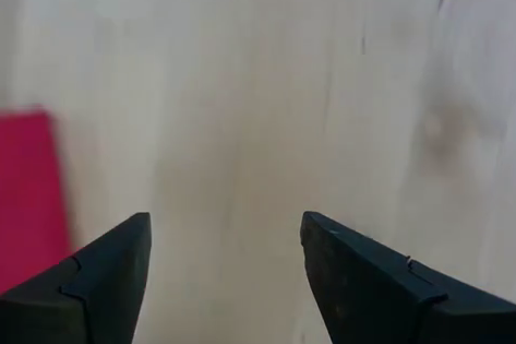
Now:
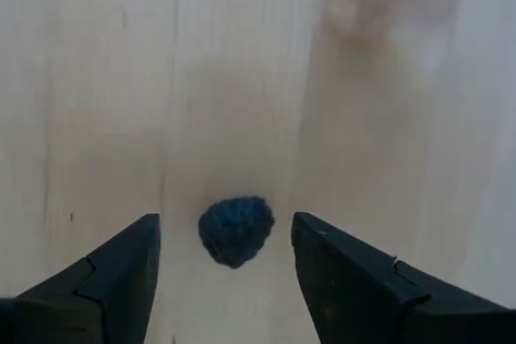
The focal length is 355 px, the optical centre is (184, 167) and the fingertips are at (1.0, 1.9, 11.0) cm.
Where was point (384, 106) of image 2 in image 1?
[457, 190]
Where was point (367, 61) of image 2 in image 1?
[446, 161]
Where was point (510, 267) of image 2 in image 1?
out of view
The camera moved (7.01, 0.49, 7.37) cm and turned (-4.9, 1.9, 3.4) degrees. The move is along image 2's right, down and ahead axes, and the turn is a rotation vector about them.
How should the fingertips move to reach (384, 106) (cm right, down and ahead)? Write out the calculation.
In image 1: (457, 190)
Lens distortion: too large to triangulate
Depth by eye ~ 10.5 cm
Right of the camera = (x - centre x) * depth / focal length = (384 - 184) * 10.5 / 355 = 5.9 cm
Down from the camera = (y - centre y) * depth / focal length = (106 - 167) * 10.5 / 355 = -1.8 cm
From the fingertips = (right, down, depth) - fingertips = (5.9, -1.8, 10.5) - (1.0, 1.9, 11.0) = (4.9, -3.7, -0.5) cm
Between the fingers? no
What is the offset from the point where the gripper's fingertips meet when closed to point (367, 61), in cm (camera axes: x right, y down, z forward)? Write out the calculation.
In image 1: (446, 161)
Lens distortion: too large to triangulate
Depth by eye ~ 10.4 cm
Right of the camera = (x - centre x) * depth / focal length = (367 - 184) * 10.4 / 355 = 5.4 cm
Down from the camera = (y - centre y) * depth / focal length = (61 - 167) * 10.4 / 355 = -3.1 cm
From the fingertips = (right, down, depth) - fingertips = (5.4, -3.1, 10.4) - (1.0, 1.9, 11.0) = (4.4, -5.0, -0.6) cm
Between the fingers? no
